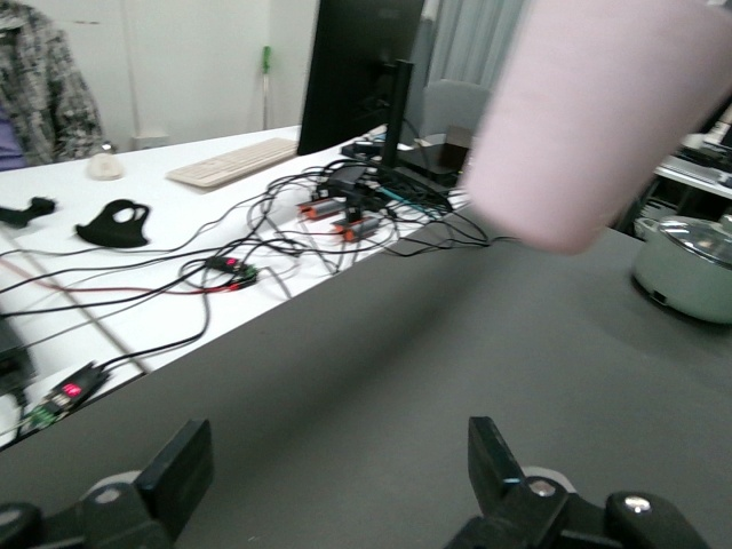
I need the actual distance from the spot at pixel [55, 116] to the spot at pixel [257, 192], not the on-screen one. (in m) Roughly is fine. 0.74 meters
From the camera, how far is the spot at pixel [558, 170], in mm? 201 millimeters
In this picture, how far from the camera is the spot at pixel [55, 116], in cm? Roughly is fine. 128 centimeters
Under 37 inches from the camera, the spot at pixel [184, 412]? yes
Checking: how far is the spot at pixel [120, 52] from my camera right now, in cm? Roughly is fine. 192 centimeters
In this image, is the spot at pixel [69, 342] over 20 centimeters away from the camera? yes
